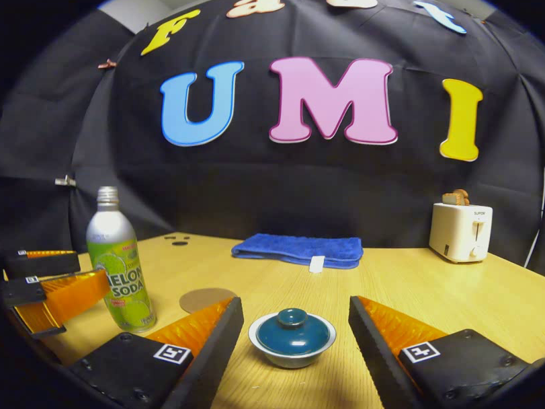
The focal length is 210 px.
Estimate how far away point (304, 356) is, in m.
0.142
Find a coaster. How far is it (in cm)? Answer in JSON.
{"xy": [200, 298], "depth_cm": 31.7}
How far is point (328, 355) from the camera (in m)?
0.191
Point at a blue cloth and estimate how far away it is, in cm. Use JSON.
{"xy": [286, 247], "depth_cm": 63.6}
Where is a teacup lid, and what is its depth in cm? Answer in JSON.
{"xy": [292, 333], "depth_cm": 16.2}
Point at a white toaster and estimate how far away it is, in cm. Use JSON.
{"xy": [459, 236], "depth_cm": 45.7}
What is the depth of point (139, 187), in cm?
74.2
